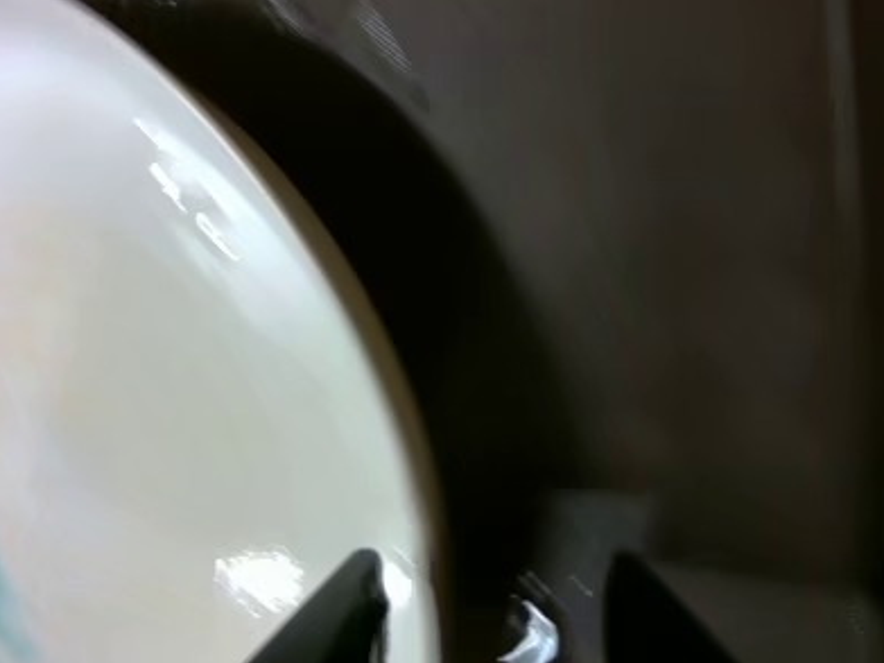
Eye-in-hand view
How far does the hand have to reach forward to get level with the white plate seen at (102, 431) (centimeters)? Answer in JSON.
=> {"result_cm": 4.2}
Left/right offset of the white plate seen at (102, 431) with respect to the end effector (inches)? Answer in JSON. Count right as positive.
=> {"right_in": -2.9}
